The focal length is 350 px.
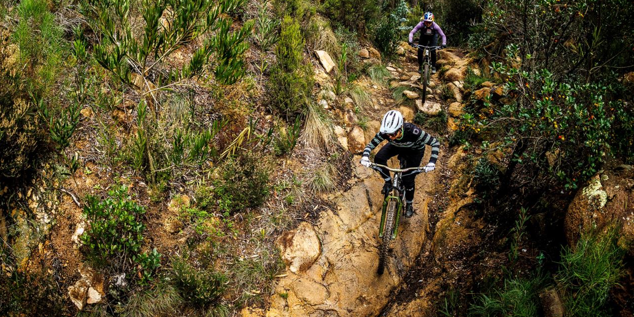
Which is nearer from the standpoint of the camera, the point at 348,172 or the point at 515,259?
the point at 515,259

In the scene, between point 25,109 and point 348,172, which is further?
point 348,172

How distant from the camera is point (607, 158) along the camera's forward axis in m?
4.21

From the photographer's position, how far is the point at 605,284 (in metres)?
3.66

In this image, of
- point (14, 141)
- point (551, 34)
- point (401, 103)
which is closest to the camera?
point (14, 141)

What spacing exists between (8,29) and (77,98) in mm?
1676

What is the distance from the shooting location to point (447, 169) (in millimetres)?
7635

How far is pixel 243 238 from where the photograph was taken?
565 cm

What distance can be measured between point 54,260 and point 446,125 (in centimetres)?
807

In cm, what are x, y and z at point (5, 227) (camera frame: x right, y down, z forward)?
(-392, 87, 435)

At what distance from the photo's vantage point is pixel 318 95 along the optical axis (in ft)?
26.6

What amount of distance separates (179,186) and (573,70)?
600 centimetres

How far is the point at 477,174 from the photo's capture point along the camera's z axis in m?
6.49

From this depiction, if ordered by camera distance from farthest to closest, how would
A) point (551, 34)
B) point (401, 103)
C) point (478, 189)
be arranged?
point (401, 103) → point (478, 189) → point (551, 34)

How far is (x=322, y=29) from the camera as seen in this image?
9408 mm

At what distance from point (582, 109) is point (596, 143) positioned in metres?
0.42

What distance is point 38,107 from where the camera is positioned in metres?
4.59

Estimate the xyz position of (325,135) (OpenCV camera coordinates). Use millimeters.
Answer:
(183, -490, 7434)

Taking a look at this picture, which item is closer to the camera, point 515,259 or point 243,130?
point 515,259

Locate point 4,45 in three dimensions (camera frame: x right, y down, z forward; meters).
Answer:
(-4.41, -1.60, 4.88)

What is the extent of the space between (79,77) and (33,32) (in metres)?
1.12

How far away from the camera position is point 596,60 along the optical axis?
483cm

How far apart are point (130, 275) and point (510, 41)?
10.3 metres
